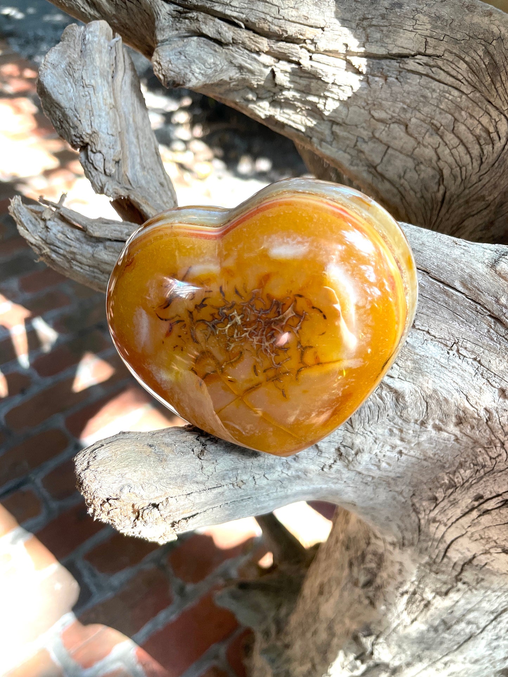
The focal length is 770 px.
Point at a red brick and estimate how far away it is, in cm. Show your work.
Location: (133, 603)
Endpoints: (83, 623), (168, 583)
Apparent span = sqrt((168 - 83)**2 + (623 - 583)**2) = 94 px
True span ~ 16.0 cm
Distance = focal length * true span / apparent span = 770 * 16.0 / 94 = 131.1 cm
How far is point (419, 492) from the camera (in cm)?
84.8
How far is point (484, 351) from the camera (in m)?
0.792
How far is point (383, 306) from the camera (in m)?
0.699
